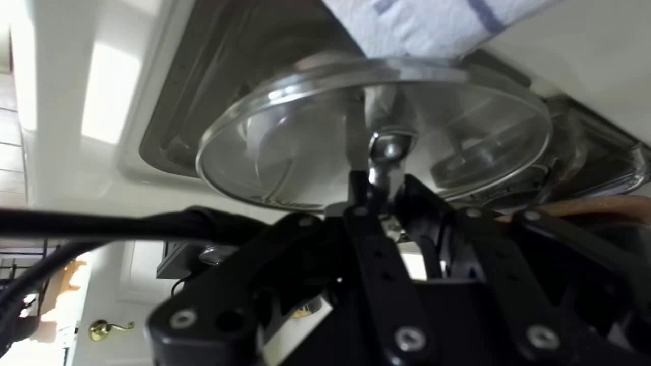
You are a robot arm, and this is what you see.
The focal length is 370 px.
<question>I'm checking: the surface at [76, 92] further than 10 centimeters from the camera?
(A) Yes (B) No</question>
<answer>A</answer>
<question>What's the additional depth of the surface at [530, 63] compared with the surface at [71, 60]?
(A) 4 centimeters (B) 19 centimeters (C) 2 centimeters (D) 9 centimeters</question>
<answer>A</answer>
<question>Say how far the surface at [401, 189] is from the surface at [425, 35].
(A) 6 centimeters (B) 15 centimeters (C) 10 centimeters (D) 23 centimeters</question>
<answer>A</answer>
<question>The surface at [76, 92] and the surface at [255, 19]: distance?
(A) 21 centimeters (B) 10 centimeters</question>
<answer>B</answer>
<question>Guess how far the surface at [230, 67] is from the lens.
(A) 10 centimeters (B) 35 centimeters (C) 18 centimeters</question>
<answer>C</answer>
